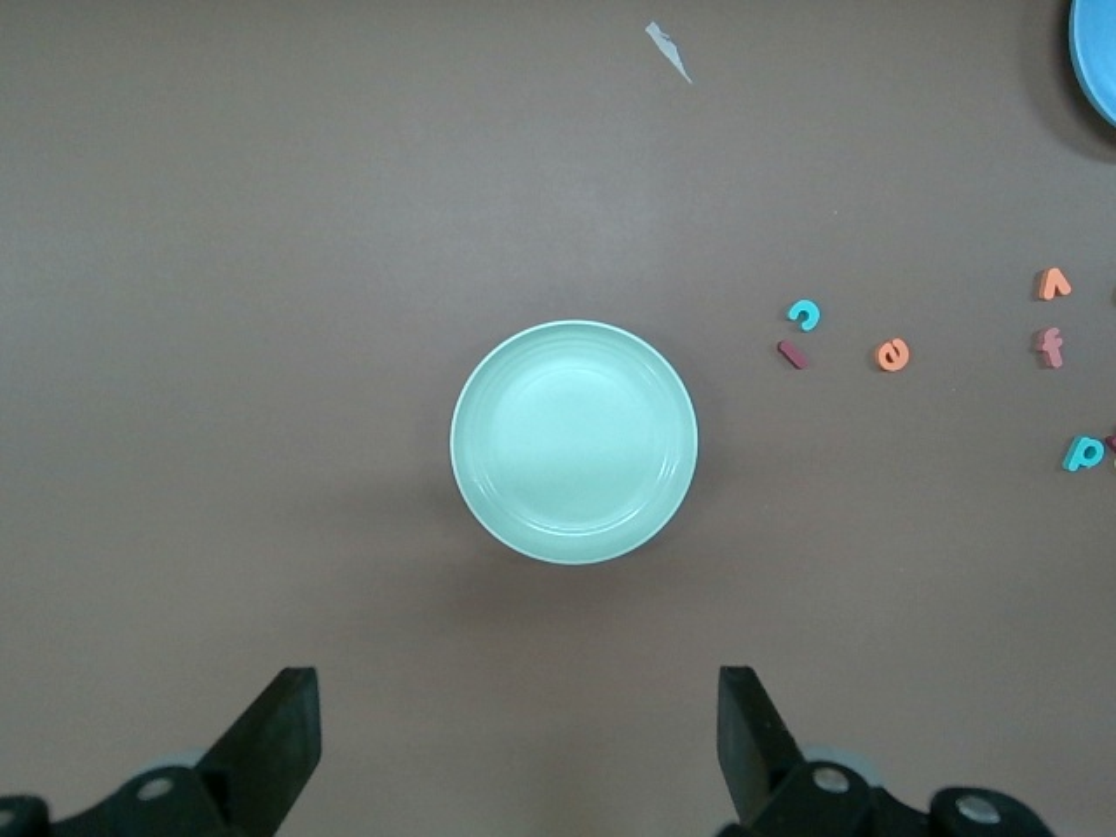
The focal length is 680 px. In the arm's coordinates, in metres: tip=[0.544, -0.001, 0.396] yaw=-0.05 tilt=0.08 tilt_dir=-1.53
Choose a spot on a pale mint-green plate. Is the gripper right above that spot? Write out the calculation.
Pale mint-green plate: at (576, 426)
Going straight down, the gripper lands at: (547, 420)
Gap right in the image ≈ 0.023 m
Gap up in the image ≈ -0.005 m
Image right, in the arm's axes = (cos(yaw), sin(yaw)) = (cos(-0.05), sin(-0.05)) = (0.999, -0.050)
Image up, in the arm's axes = (-sin(yaw), cos(yaw)) = (0.050, 0.999)
Move = gap right × image right + gap up × image up = 0.023 × (0.999, -0.050) + (-0.005) × (0.050, 0.999) = (0.023, -0.006) m
Target = tip + move = (0.544, -0.001) + (0.023, -0.006) = (0.567, -0.007) m
Distance to move = √(0.023² + (-0.006)²) = 0.024 m
Lined up (within 0.02 m)? 0.024 ≥ 0.02, so no
